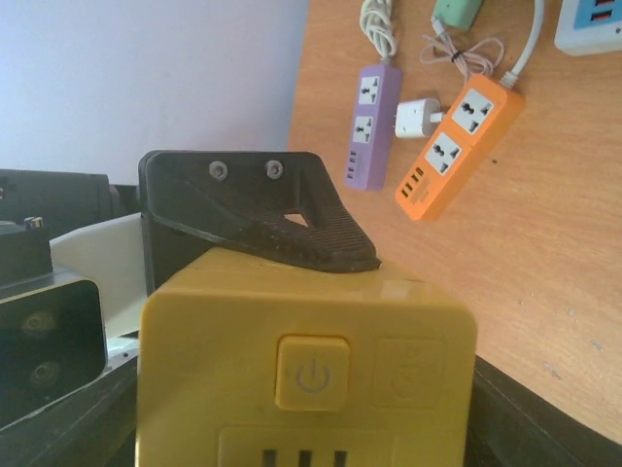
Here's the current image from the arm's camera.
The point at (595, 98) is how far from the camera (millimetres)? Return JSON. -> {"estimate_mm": 308}
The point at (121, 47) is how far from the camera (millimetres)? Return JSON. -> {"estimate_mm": 585}
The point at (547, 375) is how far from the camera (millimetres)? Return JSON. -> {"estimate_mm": 340}
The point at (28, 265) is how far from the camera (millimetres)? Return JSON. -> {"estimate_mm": 118}
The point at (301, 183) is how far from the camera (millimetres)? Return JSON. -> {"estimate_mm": 145}
